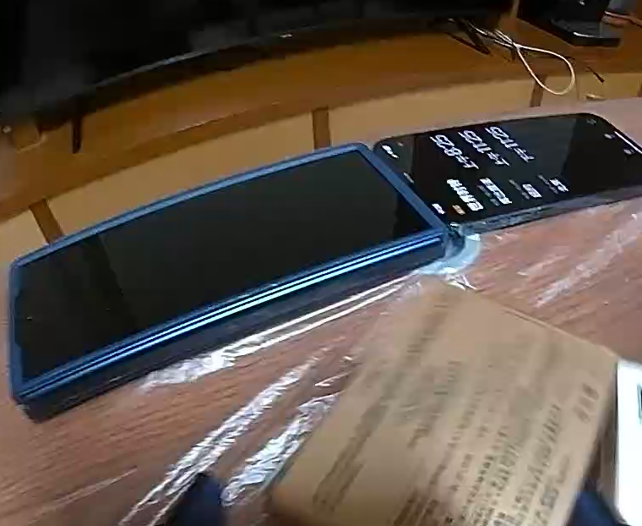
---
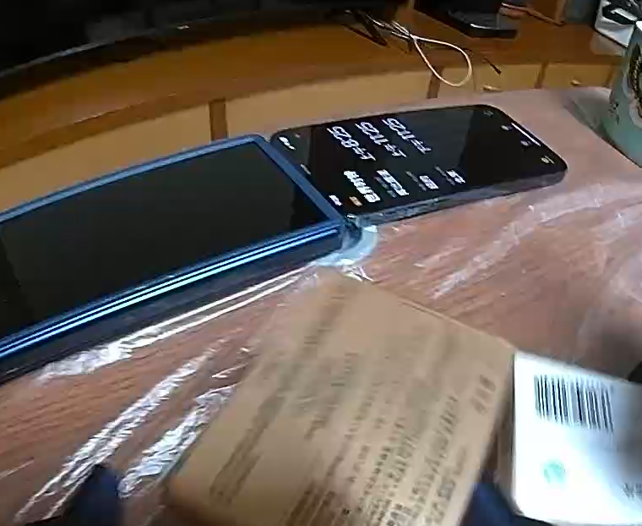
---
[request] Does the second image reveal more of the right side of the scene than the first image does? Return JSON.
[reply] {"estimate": "yes"}
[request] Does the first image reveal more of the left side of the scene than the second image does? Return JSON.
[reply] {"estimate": "yes"}
